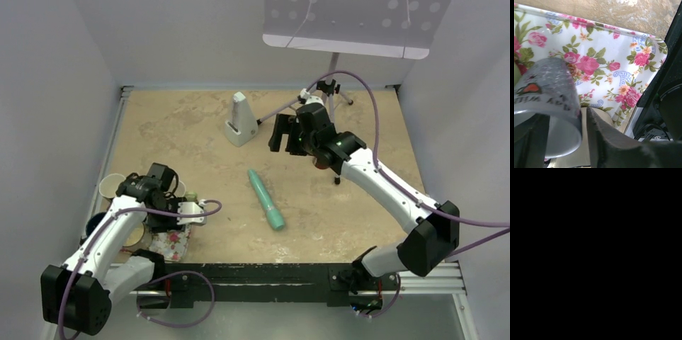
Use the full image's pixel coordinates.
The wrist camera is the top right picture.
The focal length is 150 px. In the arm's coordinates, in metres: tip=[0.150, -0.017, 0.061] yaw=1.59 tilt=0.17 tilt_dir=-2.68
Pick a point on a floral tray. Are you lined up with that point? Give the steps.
Floral tray: at (607, 66)
Where the gripper would land: (567, 110)
Gap right in the picture ≈ 0.041 m
Gap up in the picture ≈ 0.019 m
Picture right, in the arm's axes = (cos(yaw), sin(yaw)) = (cos(1.59), sin(1.59)) = (-0.019, 1.000)
Picture up, in the arm's axes = (-sin(yaw), cos(yaw)) = (-1.000, -0.019)
Move = gap right × picture right + gap up × picture up = 0.041 × (-0.019, 1.000) + 0.019 × (-1.000, -0.019) = (-0.020, 0.041) m
Target = tip + move = (0.150, -0.017) + (-0.020, 0.041) = (0.130, 0.024) m
Distance to move = √((-0.020)² + 0.041²) = 0.046 m
Lined up (within 0.02 m)? 0.046 ≥ 0.02, so no
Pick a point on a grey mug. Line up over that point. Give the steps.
Grey mug: at (541, 89)
Where the gripper would land: (567, 110)
Gap right in the picture ≈ -0.016 m
Gap up in the picture ≈ 0.040 m
Picture right, in the arm's axes = (cos(yaw), sin(yaw)) = (cos(1.59), sin(1.59)) = (-0.019, 1.000)
Picture up, in the arm's axes = (-sin(yaw), cos(yaw)) = (-1.000, -0.019)
Move = gap right × picture right + gap up × picture up = -0.016 × (-0.019, 1.000) + 0.040 × (-1.000, -0.019) = (-0.040, -0.017) m
Target = tip + move = (0.150, -0.017) + (-0.040, -0.017) = (0.110, -0.034) m
Distance to move = √((-0.040)² + (-0.017)²) = 0.043 m
Lined up to begin with (within 0.02 m)? 0.043 ≥ 0.02, so no
